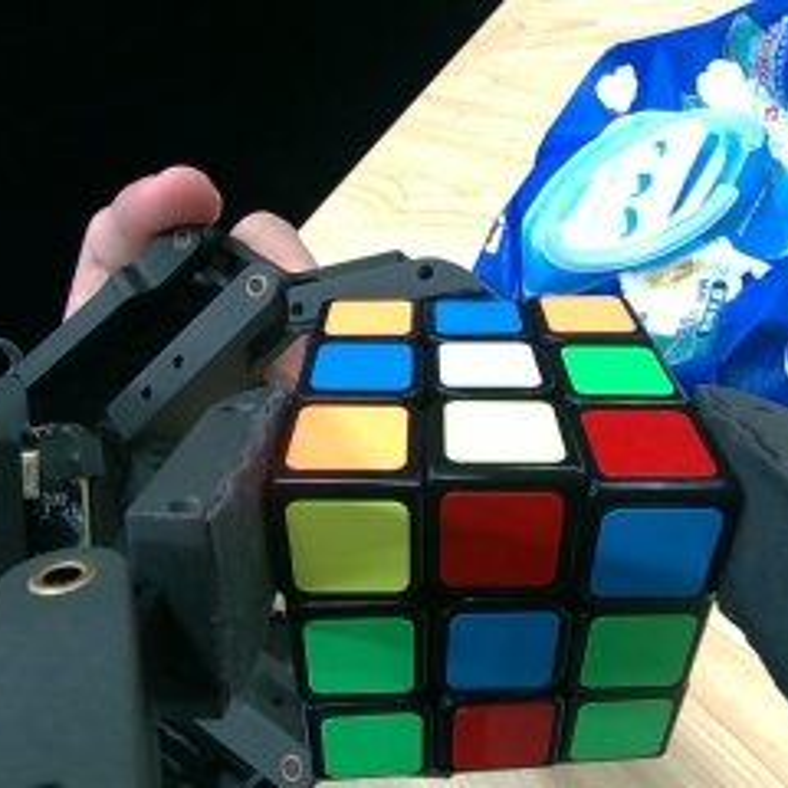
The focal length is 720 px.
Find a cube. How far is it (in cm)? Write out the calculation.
Position in the image: (494, 543)
Endpoints: (276, 543), (735, 519)
Span in pixels = sqrt((735 - 276)^2 + (543 - 519)^2) = 460 px
True span: about 5.3 cm
Depth = focal length * true span / span in pixels = 720 * 5.3 / 460 = 8.3 cm
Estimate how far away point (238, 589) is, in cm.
7.2
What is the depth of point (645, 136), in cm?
28.5
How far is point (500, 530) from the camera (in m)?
0.080
